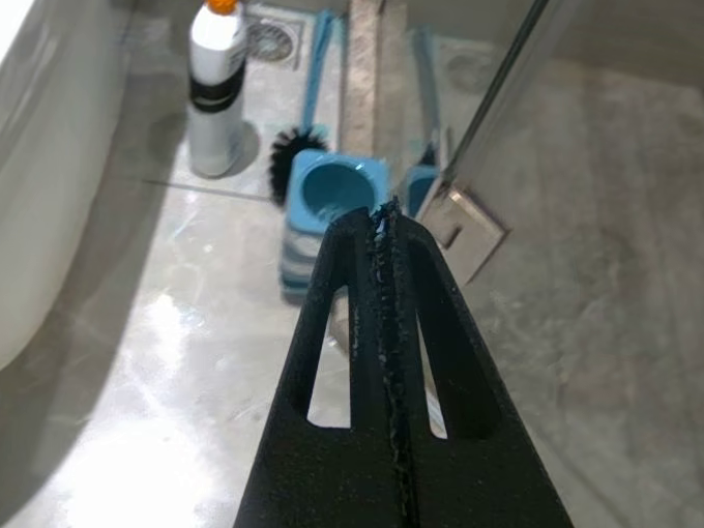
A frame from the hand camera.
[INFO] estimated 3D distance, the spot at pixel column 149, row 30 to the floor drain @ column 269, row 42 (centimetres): 17
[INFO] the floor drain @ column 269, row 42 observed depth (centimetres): 97
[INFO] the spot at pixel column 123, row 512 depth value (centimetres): 65
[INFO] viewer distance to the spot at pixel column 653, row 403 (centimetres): 78
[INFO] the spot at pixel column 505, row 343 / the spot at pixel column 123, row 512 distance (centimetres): 46
